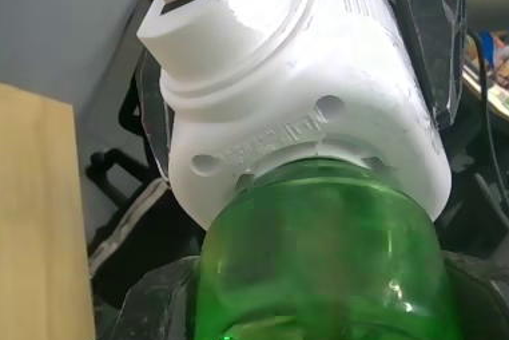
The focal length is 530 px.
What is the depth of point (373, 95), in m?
0.088
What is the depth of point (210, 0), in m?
0.080
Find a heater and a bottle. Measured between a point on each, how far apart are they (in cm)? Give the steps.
Heater: at (289, 85), depth: about 8.6 cm
Bottle: at (322, 312), depth: about 7.3 cm
Gap in the image plane: about 3.5 cm
Depth gap = 8.6 - 7.3 = 1.3 cm
Distance = sqrt(gap in the image plane^2 + depth gap^2) = sqrt(3.5^2 + 1.3^2) = 3.7 cm
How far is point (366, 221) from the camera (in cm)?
8.0
